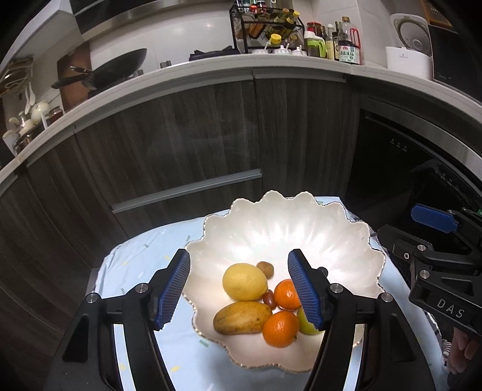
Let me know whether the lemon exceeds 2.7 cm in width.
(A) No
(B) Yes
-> (B)
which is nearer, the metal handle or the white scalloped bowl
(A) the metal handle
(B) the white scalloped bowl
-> (B)
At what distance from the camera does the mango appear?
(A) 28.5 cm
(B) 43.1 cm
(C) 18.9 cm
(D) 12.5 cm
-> (C)
